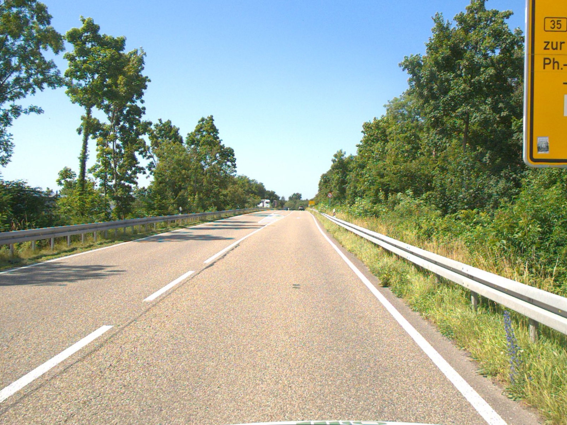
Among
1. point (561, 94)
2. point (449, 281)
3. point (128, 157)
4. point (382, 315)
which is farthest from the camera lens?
point (128, 157)

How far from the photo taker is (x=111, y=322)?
7560 mm

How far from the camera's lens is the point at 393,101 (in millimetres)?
58891

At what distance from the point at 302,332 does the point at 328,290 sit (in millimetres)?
3480

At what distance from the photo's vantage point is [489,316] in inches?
254

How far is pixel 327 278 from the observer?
39.6 ft

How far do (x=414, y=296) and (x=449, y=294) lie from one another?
1.35 meters

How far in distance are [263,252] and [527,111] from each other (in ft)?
39.7

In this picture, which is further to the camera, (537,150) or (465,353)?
(537,150)

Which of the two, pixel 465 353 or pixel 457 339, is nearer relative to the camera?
pixel 465 353

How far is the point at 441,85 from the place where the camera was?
114 feet

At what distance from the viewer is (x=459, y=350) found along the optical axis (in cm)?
619

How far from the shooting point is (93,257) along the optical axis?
16.5 m

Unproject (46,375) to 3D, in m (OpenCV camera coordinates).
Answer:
(-2.14, 1.40, 5.29)

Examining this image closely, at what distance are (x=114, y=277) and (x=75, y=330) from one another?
16.5 feet

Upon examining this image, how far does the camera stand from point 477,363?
5622 mm

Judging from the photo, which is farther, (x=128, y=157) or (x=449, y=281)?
(x=128, y=157)

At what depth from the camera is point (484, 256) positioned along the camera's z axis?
12.7 meters

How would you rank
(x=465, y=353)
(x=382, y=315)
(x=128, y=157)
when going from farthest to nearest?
1. (x=128, y=157)
2. (x=382, y=315)
3. (x=465, y=353)

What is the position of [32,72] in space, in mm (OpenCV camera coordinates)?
(-11017, -5879, 25675)

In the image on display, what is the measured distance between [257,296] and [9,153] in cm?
1914

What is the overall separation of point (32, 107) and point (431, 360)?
2433 cm

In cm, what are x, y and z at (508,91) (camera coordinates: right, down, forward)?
(281, -144, 702)
